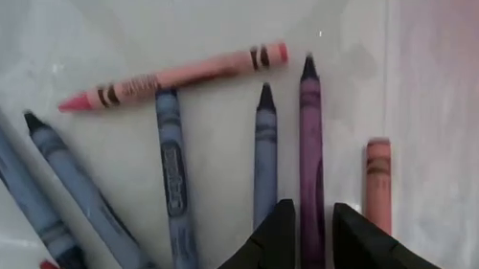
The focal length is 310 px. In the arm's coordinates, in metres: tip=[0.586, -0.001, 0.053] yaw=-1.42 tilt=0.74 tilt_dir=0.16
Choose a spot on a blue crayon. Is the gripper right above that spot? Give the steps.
Blue crayon: pixel (265, 154)
Going straight down, the gripper lands at: (313, 216)
Offset right in the picture ≈ -0.016 m
Offset up in the picture ≈ 0.021 m
Picture right, in the arm's axes = (cos(yaw), sin(yaw)) = (cos(-1.42), sin(-1.42)) = (0.150, -0.989)
Picture up, in the arm's axes = (-sin(yaw), cos(yaw)) = (0.989, 0.150)
Move = offset right × picture right + offset up × picture up = -0.016 × (0.150, -0.989) + 0.021 × (0.989, 0.150) = (0.018, 0.019) m
New position = tip + move = (0.586, -0.001) + (0.018, 0.019) = (0.604, 0.018) m
Distance to move = √(0.018² + 0.019²) = 0.026 m
Lined up (within 0.02 m)? 0.026 ≥ 0.02, so no
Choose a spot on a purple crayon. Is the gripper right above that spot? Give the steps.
Purple crayon: pixel (309, 134)
Going straight down, the gripper lands at: (313, 216)
Offset right in the picture ≈ -0.001 m
Offset up in the picture ≈ 0.027 m
Picture right, in the arm's axes = (cos(yaw), sin(yaw)) = (cos(-1.42), sin(-1.42)) = (0.150, -0.989)
Picture up, in the arm's axes = (-sin(yaw), cos(yaw)) = (0.989, 0.150)
Move = offset right × picture right + offset up × picture up = -0.001 × (0.150, -0.989) + 0.027 × (0.989, 0.150) = (0.027, 0.005) m
New position = tip + move = (0.586, -0.001) + (0.027, 0.005) = (0.613, 0.004) m
Distance to move = √(0.027² + 0.005²) = 0.027 m
Lined up (within 0.02 m)? 0.027 ≥ 0.02, so no
